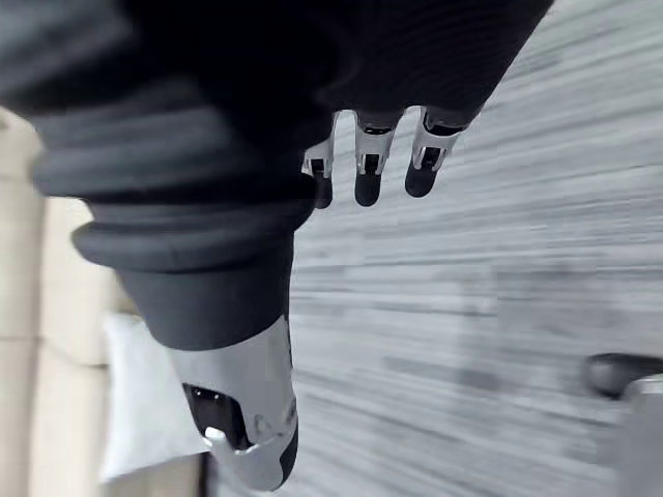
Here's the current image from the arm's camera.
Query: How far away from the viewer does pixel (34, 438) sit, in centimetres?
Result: approx. 106.8 cm
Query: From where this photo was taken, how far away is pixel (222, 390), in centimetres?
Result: approx. 6.8 cm
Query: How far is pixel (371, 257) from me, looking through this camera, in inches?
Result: approx. 29.9 in
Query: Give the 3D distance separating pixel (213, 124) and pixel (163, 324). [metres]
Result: approx. 0.040 m
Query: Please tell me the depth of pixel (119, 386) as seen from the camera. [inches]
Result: approx. 31.2 in
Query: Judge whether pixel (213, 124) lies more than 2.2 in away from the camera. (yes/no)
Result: no
